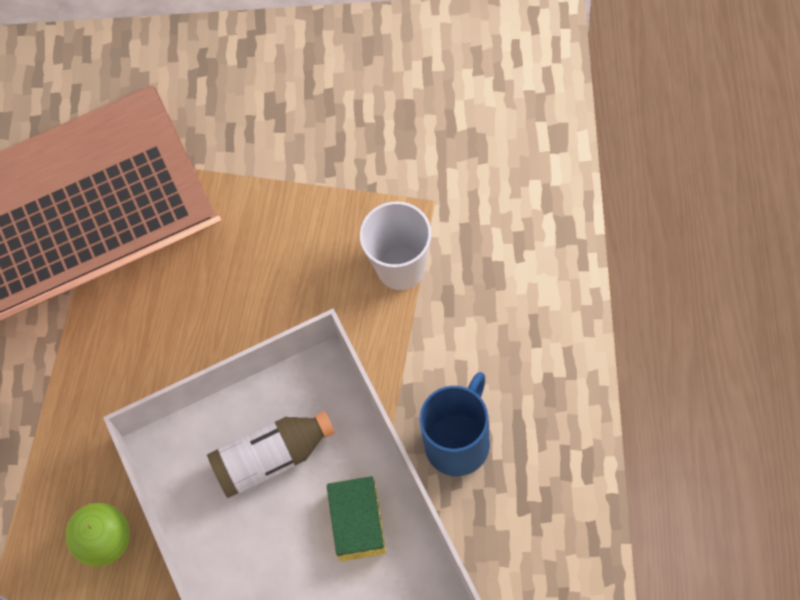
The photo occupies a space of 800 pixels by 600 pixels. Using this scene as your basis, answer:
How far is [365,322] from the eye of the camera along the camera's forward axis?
6.416 feet

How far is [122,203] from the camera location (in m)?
2.027

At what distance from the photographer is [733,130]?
295.8 cm

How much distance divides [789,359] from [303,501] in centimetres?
122.1

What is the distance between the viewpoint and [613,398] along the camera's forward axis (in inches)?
74.71

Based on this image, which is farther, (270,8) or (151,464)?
(270,8)

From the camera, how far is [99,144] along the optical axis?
2062mm

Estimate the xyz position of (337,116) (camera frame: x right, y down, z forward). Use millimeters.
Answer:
(-82, -241, 2068)

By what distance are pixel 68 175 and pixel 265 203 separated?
26.2cm

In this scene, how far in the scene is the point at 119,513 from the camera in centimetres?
183.8

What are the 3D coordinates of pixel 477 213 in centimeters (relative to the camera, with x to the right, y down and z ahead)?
(9.8, -11.0, 200.2)

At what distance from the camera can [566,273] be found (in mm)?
1963

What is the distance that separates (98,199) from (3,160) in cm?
14.4

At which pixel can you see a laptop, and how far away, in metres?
(94,199), 2.031 metres

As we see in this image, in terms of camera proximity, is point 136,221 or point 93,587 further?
point 136,221

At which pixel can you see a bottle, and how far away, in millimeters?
[267, 451], 1839 millimeters

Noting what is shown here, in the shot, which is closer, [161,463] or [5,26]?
[161,463]

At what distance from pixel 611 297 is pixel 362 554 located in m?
1.150

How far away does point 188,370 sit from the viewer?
1948 millimetres
